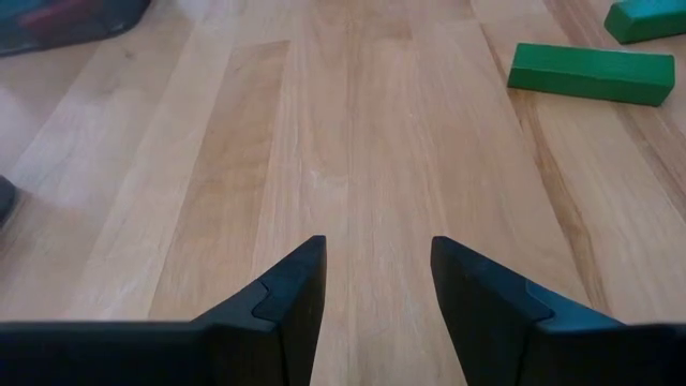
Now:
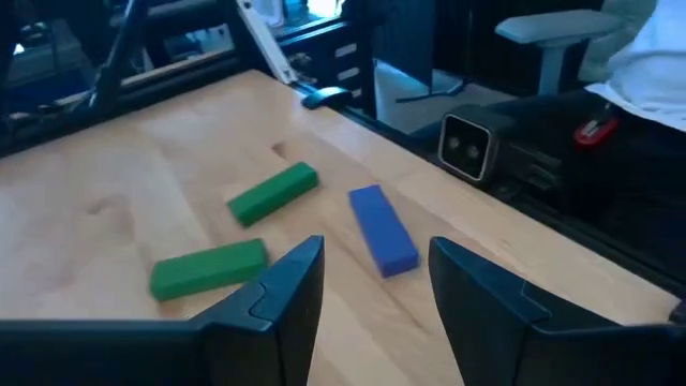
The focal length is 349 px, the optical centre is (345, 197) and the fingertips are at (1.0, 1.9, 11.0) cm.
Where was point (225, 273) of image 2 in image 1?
[610, 82]
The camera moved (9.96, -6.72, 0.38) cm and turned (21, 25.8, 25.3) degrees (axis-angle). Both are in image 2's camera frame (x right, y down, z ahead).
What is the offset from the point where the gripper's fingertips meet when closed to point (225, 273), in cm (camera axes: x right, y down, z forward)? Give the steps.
In image 1: (610, 82)
Lens distortion: small
Without the rotation = (610, 82) rotated by (-21, -25.8, -25.3) degrees = (378, 172)
Disparity in x = 378 - 225 = 153 px
Pixels from centre = 378 - 345 = 33 px
Depth = (focal length * move right - pixels from centre * move ahead) / disparity = (349 * 9.96 - 33 * 0.38) / 153 = (3476.04 - 12.54) / 153 = 3463.5 / 153 = 22.6 cm
Right of the camera = (x - centre x) * depth / focal length = (225 - 345) * 22.6 / 349 = -7.8 cm
Down from the camera = (y - centre y) * depth / focal length = (273 - 197) * 22.6 / 349 = 4.9 cm
Offset = (right, down, depth) - fingertips = (-7.8, 4.9, 22.6) - (1.0, 1.9, 11.0) = (-8.8, 3.0, 11.6) cm
Between the fingers? no
